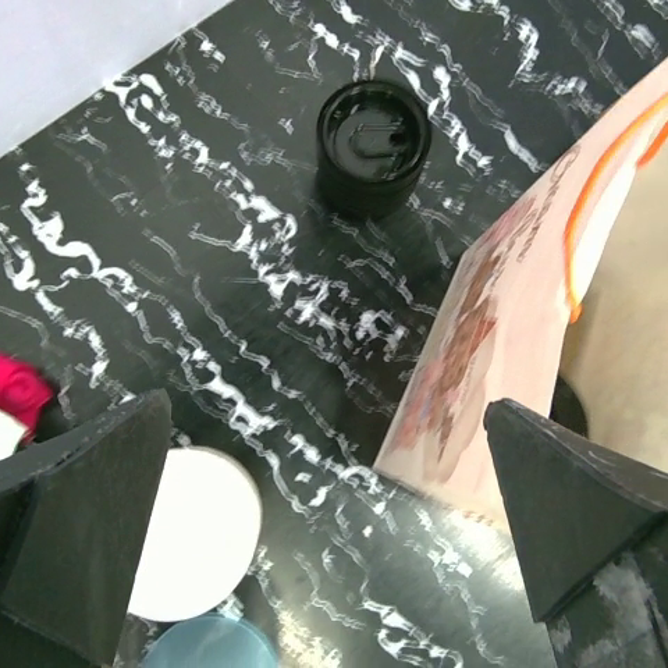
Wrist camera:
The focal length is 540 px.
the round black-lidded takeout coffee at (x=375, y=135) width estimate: 9 cm.
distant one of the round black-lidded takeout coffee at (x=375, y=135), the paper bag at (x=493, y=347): The round black-lidded takeout coffee.
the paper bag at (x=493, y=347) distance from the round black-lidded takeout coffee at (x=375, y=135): 25 cm.
